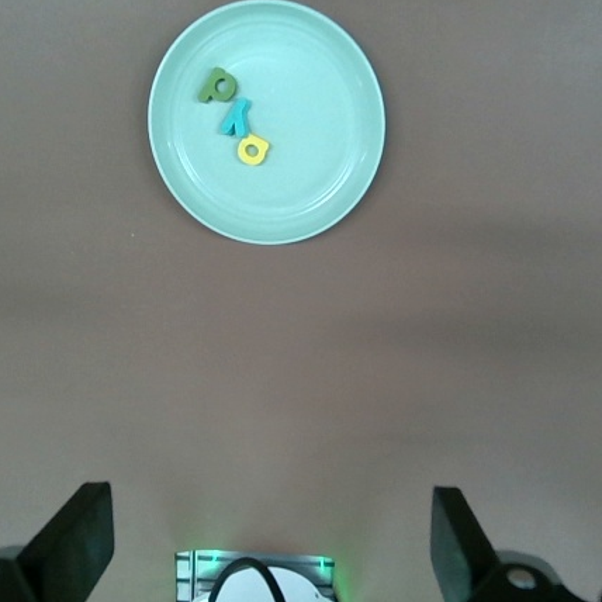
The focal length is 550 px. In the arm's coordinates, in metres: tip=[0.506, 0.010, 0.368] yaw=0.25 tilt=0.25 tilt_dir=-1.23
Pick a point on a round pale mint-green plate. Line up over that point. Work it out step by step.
Round pale mint-green plate: at (304, 73)
Going straight down, the gripper lands at: (287, 227)
Gap right in the image ≈ 0.017 m
Gap up in the image ≈ 0.131 m
Image right, in the arm's axes = (cos(yaw), sin(yaw)) = (cos(0.25), sin(0.25)) = (0.969, 0.247)
Image up, in the arm's axes = (-sin(yaw), cos(yaw)) = (-0.247, 0.969)
Move = gap right * image right + gap up * image up = 0.017 * (0.969, 0.247) + 0.131 * (-0.247, 0.969) = (-0.016, 0.131) m
Goal = tip + move = (0.506, 0.010) + (-0.016, 0.131) = (0.490, 0.141) m
Distance to move = sqrt((-0.016)^2 + 0.131^2) = 0.132 m
Already lined up (within 0.02 m)? 0.132 >= 0.02, so no
